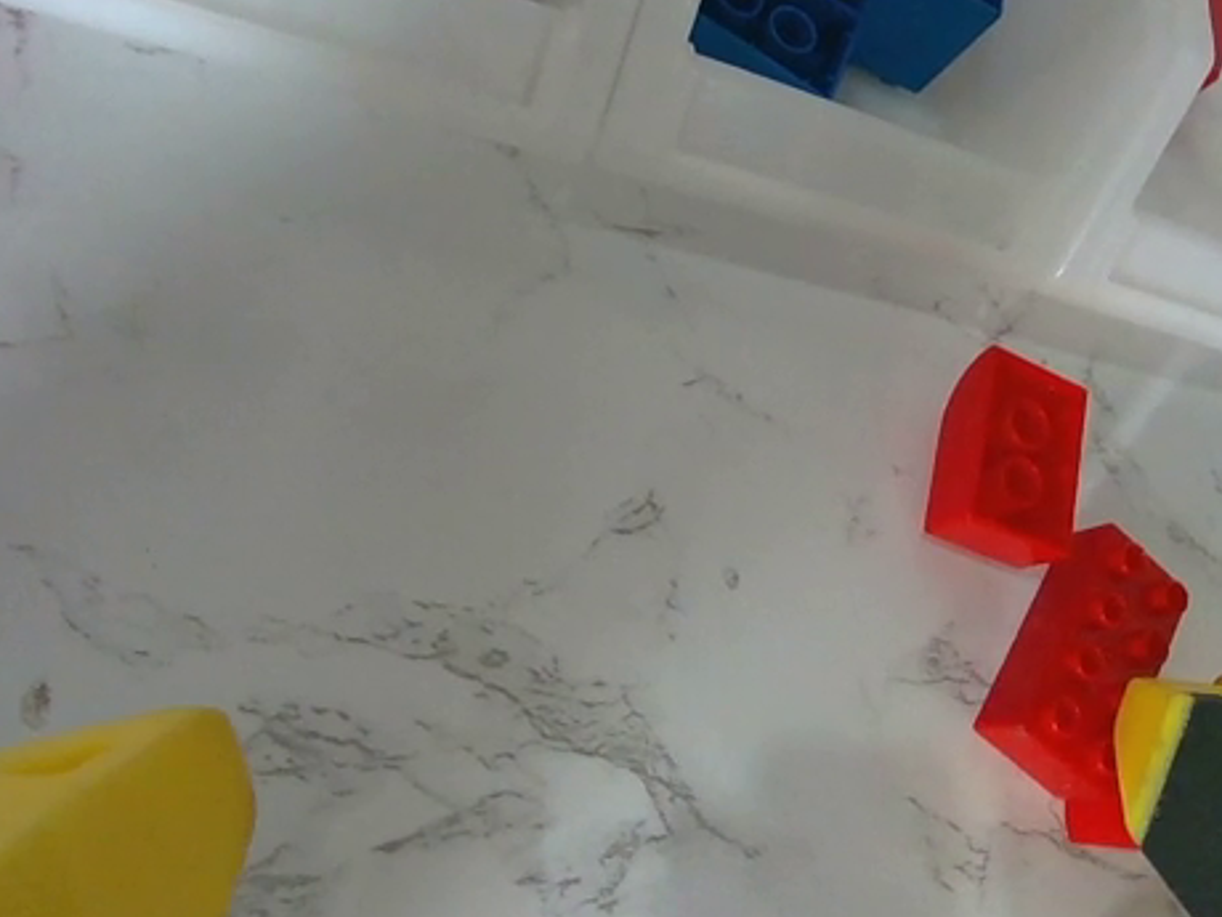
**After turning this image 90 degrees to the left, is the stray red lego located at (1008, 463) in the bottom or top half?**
top

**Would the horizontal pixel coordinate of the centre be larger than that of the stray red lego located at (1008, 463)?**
no

